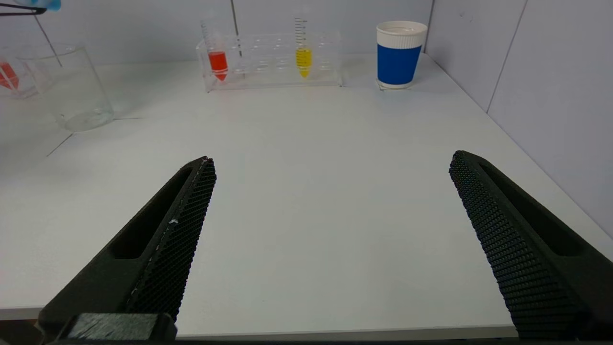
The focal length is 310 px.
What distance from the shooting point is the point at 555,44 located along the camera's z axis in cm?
32.2

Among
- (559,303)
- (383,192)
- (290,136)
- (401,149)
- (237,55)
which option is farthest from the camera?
(237,55)

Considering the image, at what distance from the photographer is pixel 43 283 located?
0.25m

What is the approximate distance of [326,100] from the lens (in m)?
0.49

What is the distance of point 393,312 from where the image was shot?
219 millimetres

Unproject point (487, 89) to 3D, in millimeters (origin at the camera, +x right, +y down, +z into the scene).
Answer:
(257, -125, 446)

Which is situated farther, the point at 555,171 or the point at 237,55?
the point at 237,55

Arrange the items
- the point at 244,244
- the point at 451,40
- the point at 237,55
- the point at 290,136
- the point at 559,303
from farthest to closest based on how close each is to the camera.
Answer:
1. the point at 237,55
2. the point at 451,40
3. the point at 290,136
4. the point at 244,244
5. the point at 559,303

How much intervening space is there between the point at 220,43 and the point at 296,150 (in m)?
0.37

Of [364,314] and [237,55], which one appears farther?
[237,55]

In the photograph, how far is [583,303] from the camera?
6.4 centimetres

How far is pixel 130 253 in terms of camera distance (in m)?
0.08

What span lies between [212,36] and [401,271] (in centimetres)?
58.0

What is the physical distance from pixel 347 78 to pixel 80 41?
0.57m

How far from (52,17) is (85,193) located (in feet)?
1.73

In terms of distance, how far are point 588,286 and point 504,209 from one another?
0.03 m

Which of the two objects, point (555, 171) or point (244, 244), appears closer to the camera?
point (244, 244)

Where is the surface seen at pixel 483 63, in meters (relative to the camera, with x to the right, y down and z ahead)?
(0.255, -0.166, 0.452)

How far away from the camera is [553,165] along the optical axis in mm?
327

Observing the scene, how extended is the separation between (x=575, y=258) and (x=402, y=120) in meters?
0.38

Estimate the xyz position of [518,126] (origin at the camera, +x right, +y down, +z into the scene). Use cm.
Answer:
(25.8, -6.2, 38.1)

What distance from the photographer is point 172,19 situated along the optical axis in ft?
2.06

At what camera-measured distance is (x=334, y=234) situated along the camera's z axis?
0.28m
